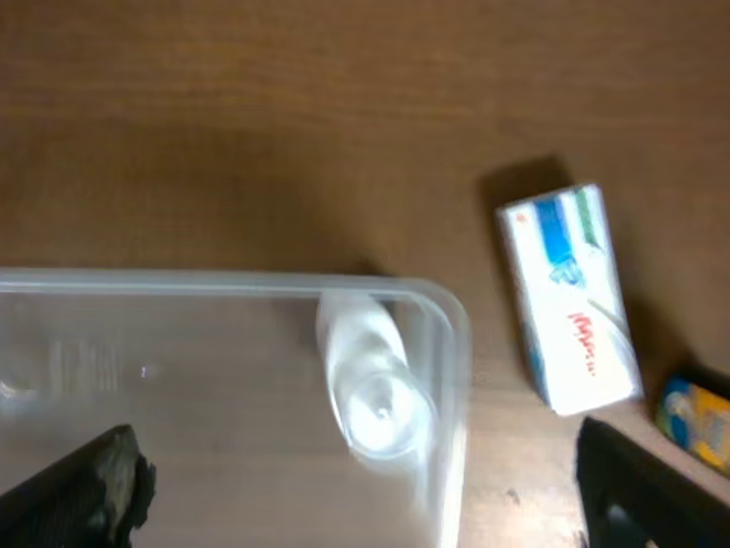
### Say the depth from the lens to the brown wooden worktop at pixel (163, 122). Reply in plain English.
The camera is 10.8 inches from the brown wooden worktop at pixel (163, 122).

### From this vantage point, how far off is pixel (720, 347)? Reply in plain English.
Its depth is about 12.5 inches.

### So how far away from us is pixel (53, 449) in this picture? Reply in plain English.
Pixel (53, 449) sits about 11.5 inches away.

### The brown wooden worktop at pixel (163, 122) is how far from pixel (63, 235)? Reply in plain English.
Around 3.5 inches, point to point.

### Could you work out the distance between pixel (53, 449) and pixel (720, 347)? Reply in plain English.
My estimate is 16.5 inches.

